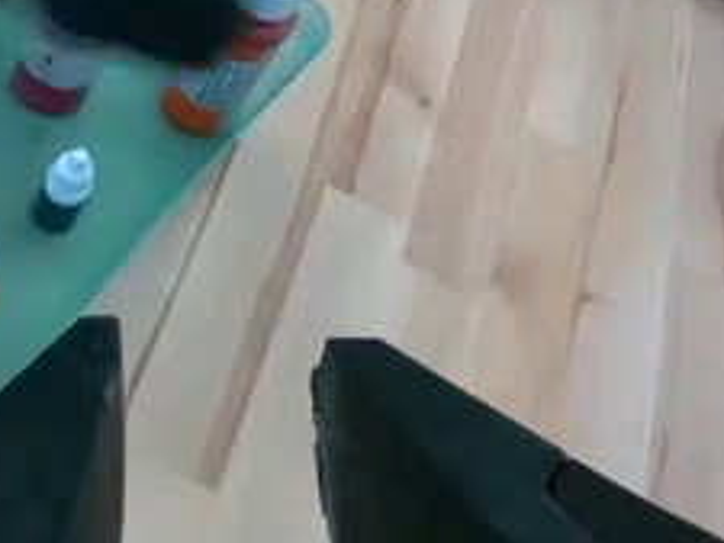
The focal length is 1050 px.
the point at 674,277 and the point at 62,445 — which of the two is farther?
the point at 674,277

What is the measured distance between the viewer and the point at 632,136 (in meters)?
0.590

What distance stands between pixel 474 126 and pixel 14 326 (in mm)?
261

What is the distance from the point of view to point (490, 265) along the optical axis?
507mm

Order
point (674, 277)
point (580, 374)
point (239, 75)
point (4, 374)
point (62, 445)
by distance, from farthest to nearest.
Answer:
1. point (674, 277)
2. point (580, 374)
3. point (239, 75)
4. point (4, 374)
5. point (62, 445)

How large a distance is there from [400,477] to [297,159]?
40.4 centimetres

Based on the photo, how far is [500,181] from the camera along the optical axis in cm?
53.4

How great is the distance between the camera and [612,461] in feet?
1.616

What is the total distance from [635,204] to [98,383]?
510mm

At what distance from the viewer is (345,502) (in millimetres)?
98

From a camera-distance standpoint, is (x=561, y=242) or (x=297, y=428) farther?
(x=561, y=242)

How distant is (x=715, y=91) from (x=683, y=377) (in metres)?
0.192

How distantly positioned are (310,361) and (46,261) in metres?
0.117

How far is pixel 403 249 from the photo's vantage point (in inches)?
19.24

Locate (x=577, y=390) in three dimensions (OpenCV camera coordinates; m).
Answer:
(0.092, 0.052, 0.500)

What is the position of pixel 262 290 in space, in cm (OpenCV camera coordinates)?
(-4.3, 0.8, 44.5)

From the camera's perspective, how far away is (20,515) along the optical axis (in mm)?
63

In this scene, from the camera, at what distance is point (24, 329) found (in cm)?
38.7

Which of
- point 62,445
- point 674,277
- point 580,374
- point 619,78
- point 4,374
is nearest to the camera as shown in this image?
point 62,445

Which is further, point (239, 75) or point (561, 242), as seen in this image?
point (561, 242)

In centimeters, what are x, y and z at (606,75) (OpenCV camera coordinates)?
(13.0, -10.8, 60.2)

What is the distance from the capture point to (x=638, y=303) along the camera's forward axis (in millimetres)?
540

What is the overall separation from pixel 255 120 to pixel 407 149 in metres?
0.078
